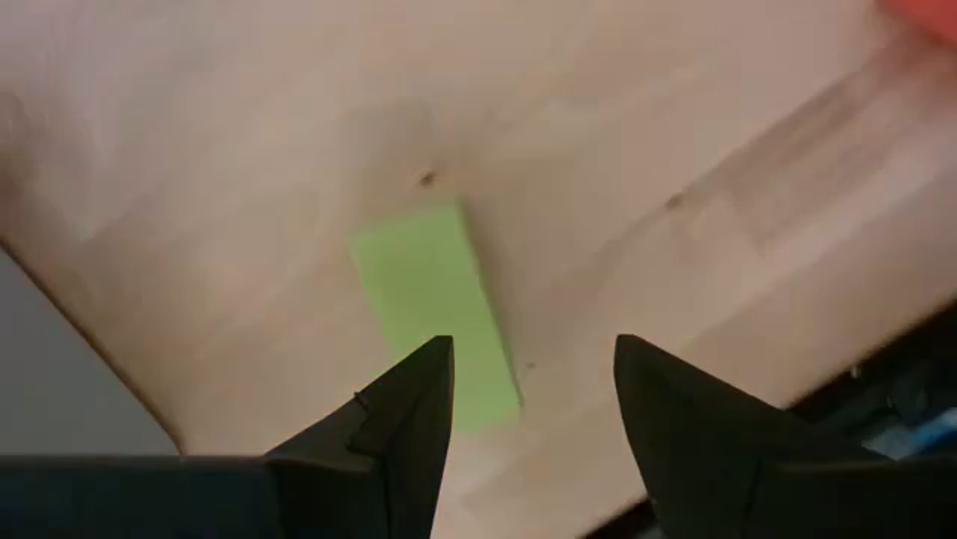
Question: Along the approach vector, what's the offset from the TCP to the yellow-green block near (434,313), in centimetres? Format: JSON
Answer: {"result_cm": 3.3}

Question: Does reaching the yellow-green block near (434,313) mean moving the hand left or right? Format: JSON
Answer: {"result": "left"}

